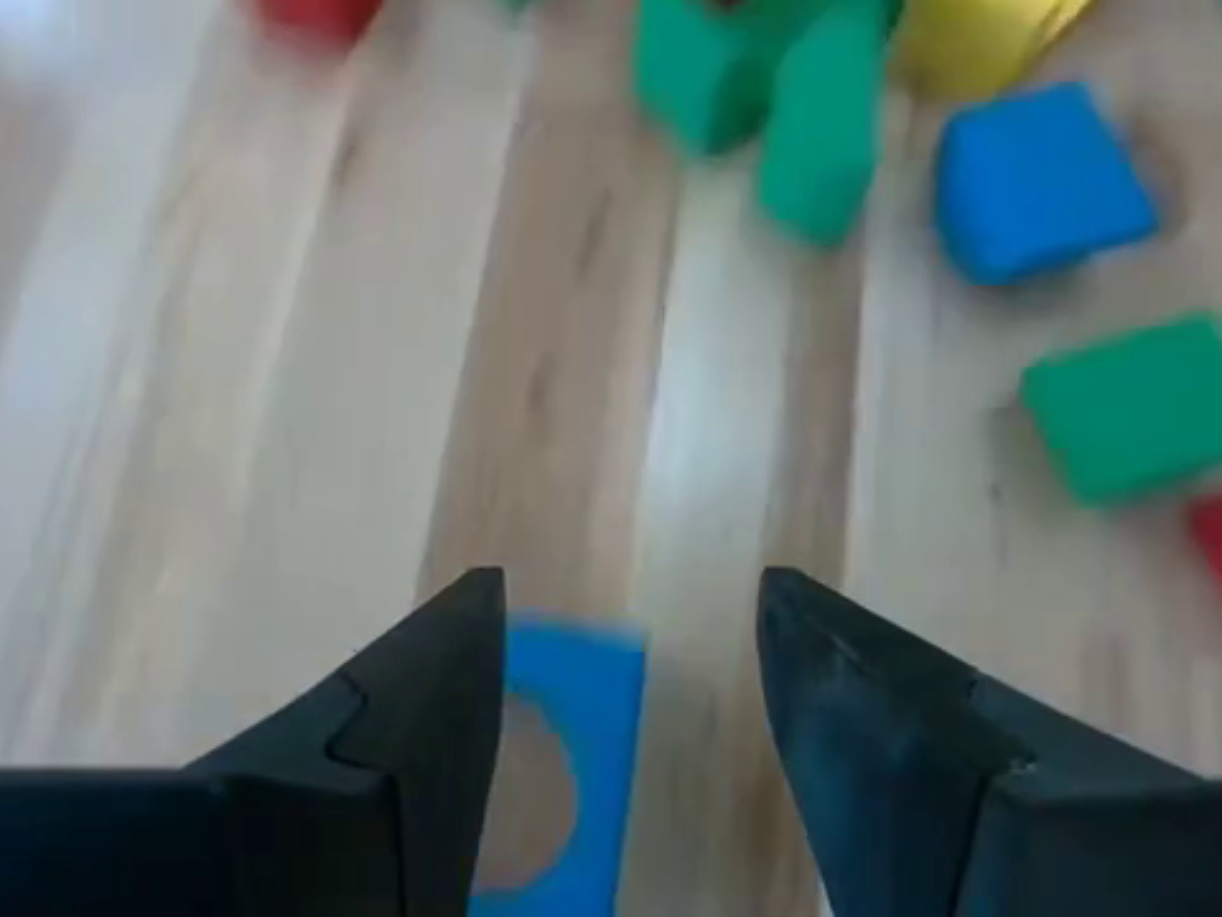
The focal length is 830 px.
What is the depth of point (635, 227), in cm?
19.5
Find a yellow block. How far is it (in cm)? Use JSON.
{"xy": [971, 42], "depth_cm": 18.8}
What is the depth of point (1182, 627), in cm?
16.5
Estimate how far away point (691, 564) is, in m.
0.174
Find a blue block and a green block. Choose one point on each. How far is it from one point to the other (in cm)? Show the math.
Blue block: pixel (1045, 202), depth ≈ 16.9 cm
Green block: pixel (1146, 403), depth ≈ 15.6 cm
Gap across the image ≈ 4.4 cm
Depth gap = 16.9 - 15.6 = 1.3 cm
Straight-line distance = √(gap across the image² + depth gap²) = √(4.4² + 1.3²) = 4.6 cm
